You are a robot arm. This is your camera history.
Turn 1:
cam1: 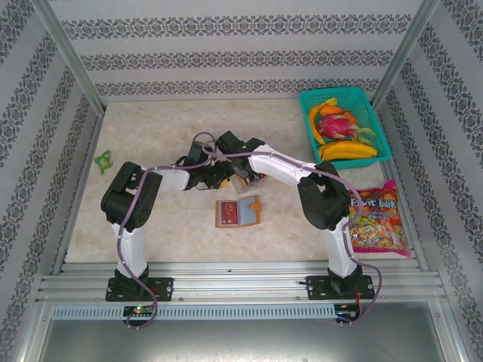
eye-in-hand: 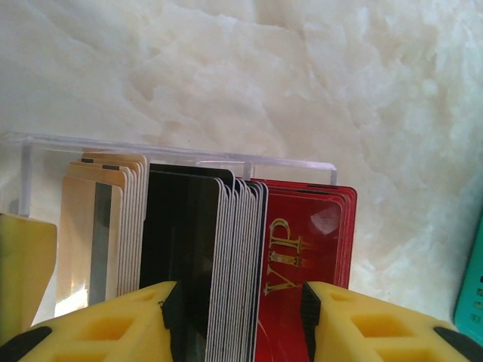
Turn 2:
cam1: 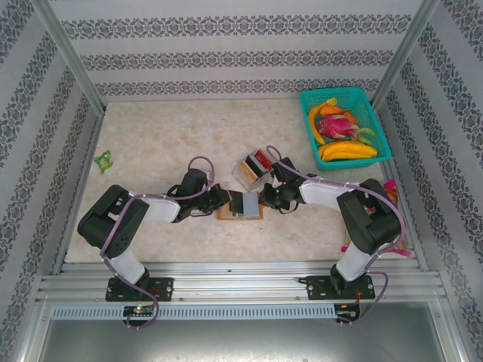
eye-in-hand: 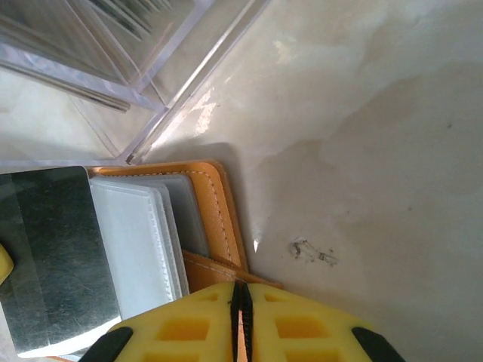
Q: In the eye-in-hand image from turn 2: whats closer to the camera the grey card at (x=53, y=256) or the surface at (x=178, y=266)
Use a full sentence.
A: Depth-wise, of the grey card at (x=53, y=256) and the surface at (x=178, y=266), the nearer is the surface at (x=178, y=266).
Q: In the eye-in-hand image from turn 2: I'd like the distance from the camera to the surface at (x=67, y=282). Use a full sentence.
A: The depth at the surface at (x=67, y=282) is 0.13 metres.
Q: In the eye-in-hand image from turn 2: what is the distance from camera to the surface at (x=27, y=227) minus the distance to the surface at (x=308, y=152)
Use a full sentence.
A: The depth offset of the surface at (x=27, y=227) relative to the surface at (x=308, y=152) is 0.05 metres.
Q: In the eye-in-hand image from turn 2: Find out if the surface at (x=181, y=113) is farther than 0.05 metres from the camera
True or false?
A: true
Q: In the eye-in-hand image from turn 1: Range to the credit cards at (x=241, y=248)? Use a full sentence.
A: The credit cards at (x=241, y=248) are at a depth of 0.09 metres.
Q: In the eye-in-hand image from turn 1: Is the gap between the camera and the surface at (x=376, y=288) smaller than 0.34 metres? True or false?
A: true
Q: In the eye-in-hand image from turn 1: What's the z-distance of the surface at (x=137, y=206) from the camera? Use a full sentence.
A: By my estimate, the surface at (x=137, y=206) is 0.08 metres from the camera.
